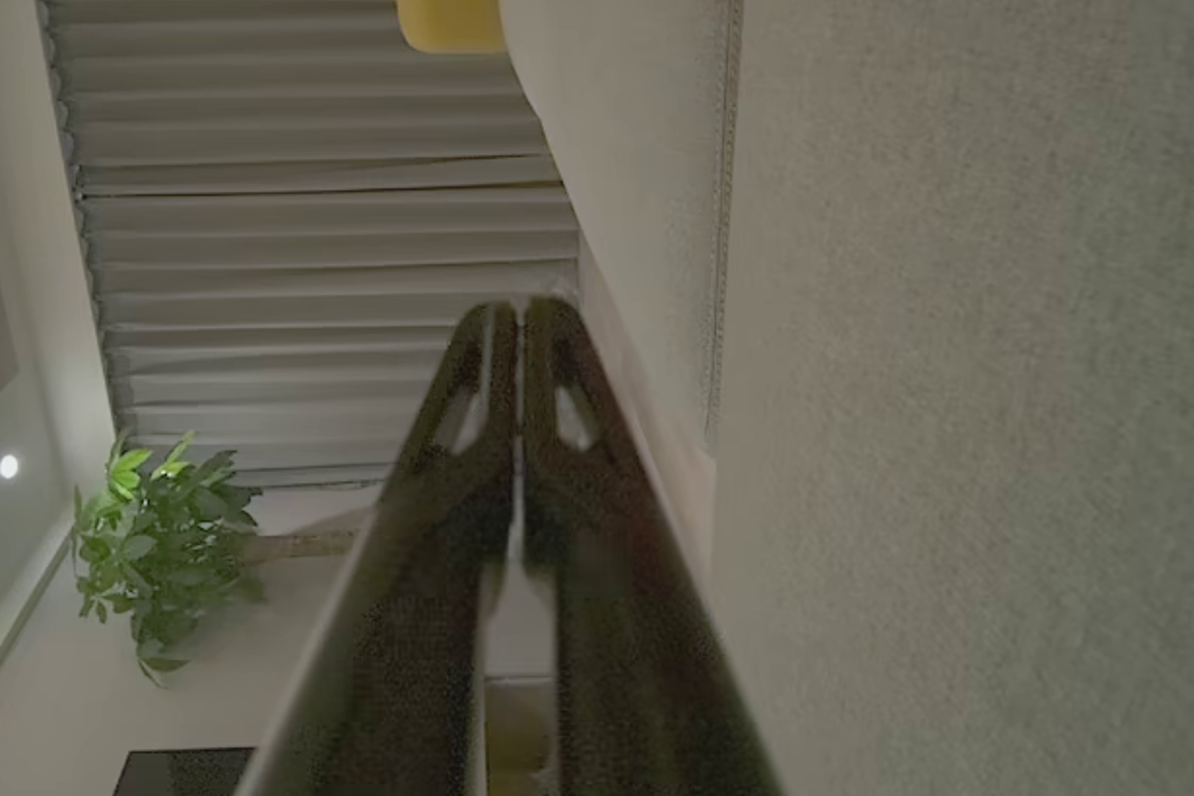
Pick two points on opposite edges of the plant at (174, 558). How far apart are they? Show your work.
Real size ≈ 59.0 cm
Edge pixels: (77, 569), (245, 551)
Apparent size = √((245 − 77)² + (569 − 551)²) = 169 px
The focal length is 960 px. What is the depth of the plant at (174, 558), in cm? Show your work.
Depth = focal length × real size ÷ apparent size = 960 × 59.0 ÷ 169 = 335.1 cm
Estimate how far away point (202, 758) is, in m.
2.90
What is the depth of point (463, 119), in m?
3.79
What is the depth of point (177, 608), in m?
3.42
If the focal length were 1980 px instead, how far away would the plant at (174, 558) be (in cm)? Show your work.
Depth = focal length × real size ÷ apparent size = 1980 × 59.0 ÷ 169 = 691.2 cm
